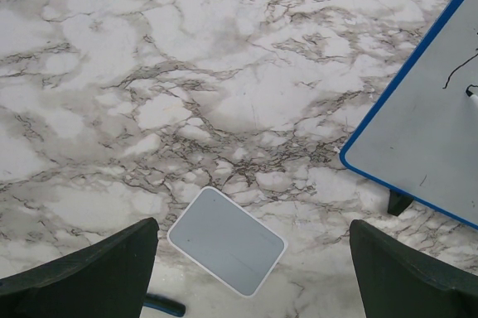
Nudging the whiteboard at [424, 142] so it sits nearer the image's vertical centre line means moving it which way, left or right?
Options: right | left
left
Using clock directions with 12 straight ahead, is the whiteboard at [424, 142] nearer 3 o'clock or 9 o'clock for someone behind the camera facing the same way?
Options: 9 o'clock | 3 o'clock
3 o'clock
